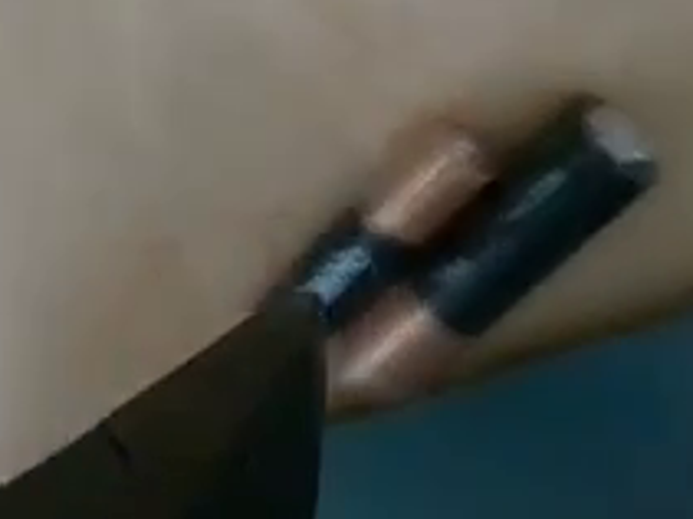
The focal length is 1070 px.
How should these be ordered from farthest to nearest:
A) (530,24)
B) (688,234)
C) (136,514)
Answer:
1. (688,234)
2. (530,24)
3. (136,514)

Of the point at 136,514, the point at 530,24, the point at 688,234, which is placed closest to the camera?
the point at 136,514

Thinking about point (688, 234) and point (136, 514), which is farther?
point (688, 234)

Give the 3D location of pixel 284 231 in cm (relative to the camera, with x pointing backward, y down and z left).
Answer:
(-13.9, -0.4, 0.8)

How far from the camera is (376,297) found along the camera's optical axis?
140 millimetres

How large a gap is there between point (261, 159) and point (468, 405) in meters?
0.05

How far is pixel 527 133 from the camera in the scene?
0.416ft

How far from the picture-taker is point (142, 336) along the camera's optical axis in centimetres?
15.3

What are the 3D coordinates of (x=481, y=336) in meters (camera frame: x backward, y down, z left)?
(-0.149, 0.010, -0.019)

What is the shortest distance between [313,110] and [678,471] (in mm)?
61

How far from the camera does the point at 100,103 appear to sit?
0.12 m

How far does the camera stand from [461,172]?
127mm

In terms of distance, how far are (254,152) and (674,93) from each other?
51mm

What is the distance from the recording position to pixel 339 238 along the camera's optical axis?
0.14m

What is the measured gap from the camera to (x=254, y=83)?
0.400ft

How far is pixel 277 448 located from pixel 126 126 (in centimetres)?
5.6

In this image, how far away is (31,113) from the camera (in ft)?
0.41

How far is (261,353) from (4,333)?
73 mm

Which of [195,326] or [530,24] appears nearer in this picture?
[530,24]

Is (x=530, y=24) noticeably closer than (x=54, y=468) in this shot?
No

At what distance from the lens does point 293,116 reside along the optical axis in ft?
0.41

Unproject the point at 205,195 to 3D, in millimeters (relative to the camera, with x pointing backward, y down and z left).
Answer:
(-135, -8, 17)

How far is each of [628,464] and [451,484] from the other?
0.02 metres
